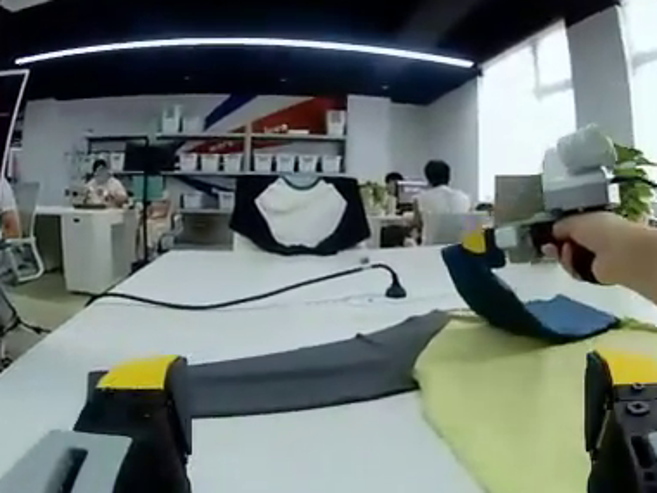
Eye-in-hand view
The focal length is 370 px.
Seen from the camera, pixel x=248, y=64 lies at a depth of 4482 millimeters.
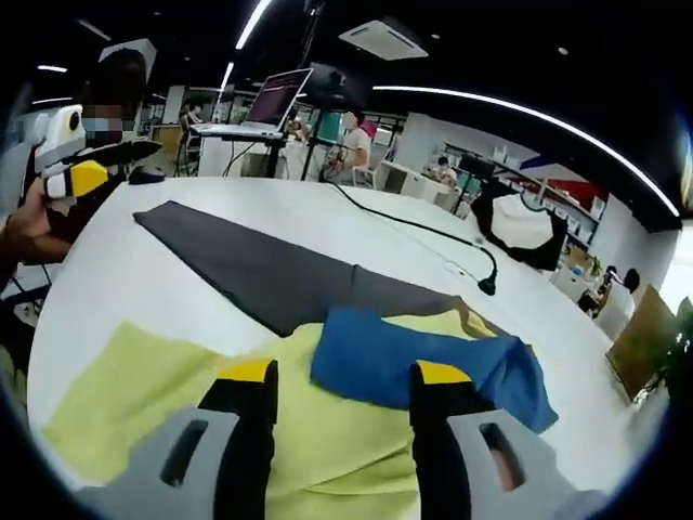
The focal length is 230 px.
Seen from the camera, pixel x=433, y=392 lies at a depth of 73 millimeters.
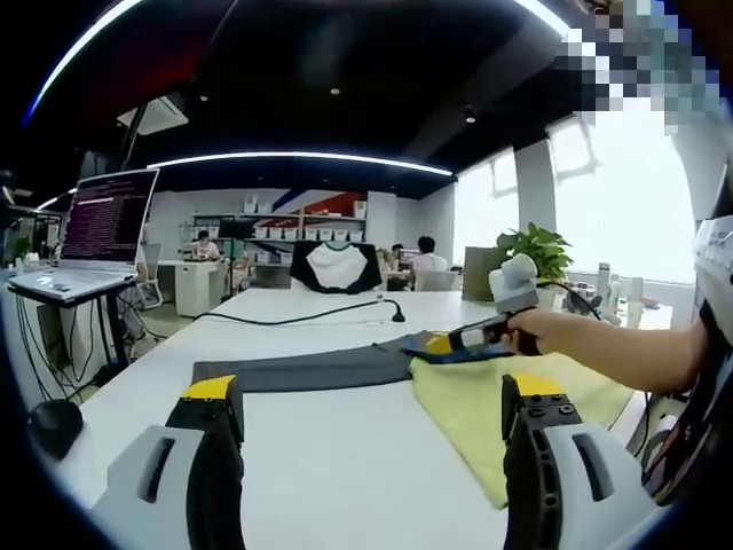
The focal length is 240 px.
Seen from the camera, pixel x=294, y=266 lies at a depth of 1186 millimeters.
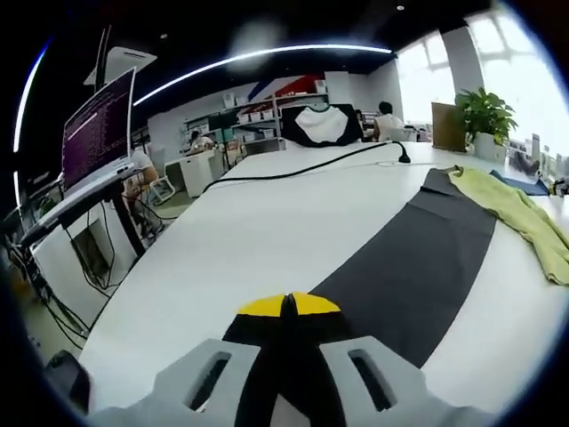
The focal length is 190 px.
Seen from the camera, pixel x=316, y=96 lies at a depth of 4301 millimeters.
